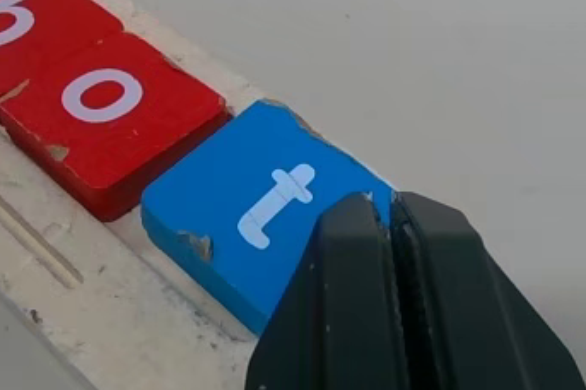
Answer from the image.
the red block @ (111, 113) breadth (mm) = 31
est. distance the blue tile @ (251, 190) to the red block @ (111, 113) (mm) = 32
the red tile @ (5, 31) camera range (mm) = 134
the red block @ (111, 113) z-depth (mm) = 122
